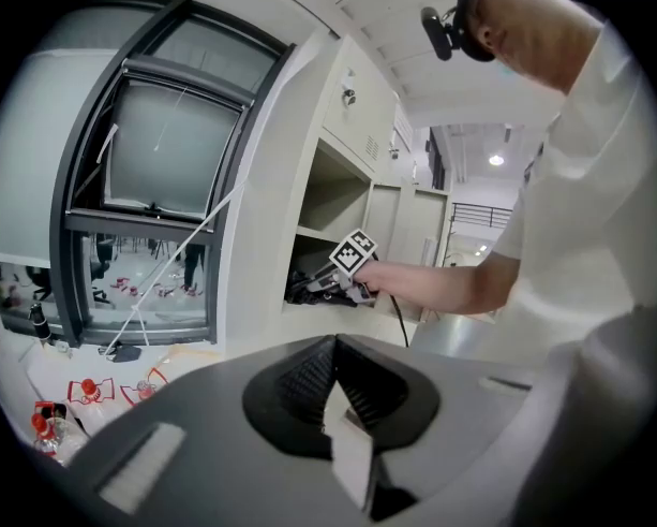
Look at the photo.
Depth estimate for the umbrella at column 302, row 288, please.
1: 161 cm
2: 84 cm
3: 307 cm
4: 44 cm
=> 4
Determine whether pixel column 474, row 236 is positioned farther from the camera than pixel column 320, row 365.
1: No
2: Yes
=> 2
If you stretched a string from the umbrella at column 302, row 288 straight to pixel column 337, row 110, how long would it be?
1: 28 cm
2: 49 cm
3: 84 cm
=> 2
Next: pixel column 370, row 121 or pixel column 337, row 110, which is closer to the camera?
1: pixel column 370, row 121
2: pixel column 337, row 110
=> 2
